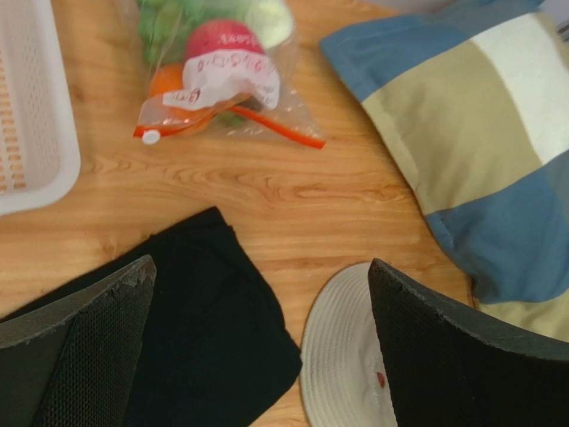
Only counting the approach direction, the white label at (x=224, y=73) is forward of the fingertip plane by 0.228 metres.
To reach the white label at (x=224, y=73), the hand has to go left.
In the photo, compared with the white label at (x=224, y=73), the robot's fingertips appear lower.
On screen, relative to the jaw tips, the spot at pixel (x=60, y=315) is lower.
